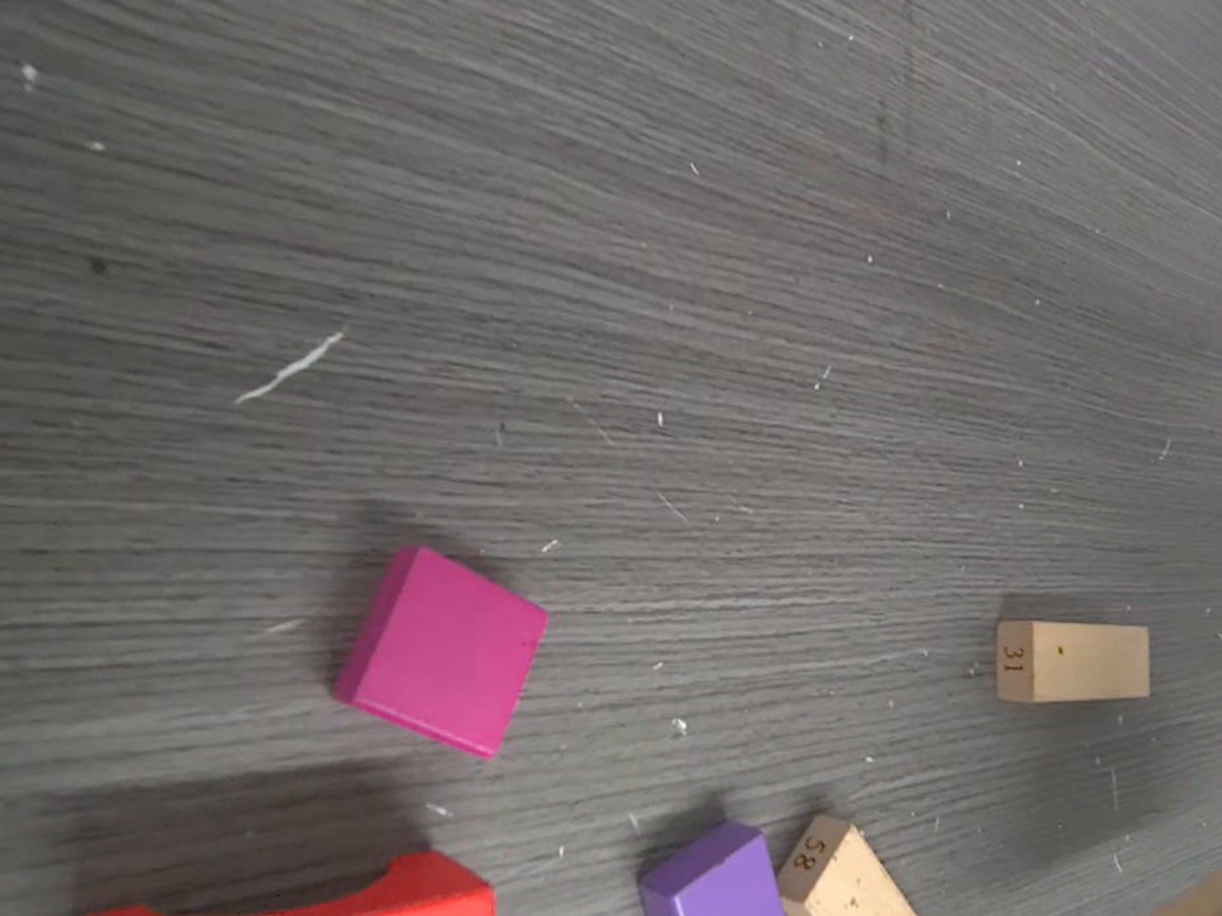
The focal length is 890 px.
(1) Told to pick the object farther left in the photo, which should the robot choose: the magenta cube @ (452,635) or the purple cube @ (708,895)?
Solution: the magenta cube
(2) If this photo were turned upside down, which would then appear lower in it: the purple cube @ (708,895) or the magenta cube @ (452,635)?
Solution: the magenta cube
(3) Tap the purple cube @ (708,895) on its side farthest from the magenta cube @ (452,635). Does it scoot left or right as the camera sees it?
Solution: left
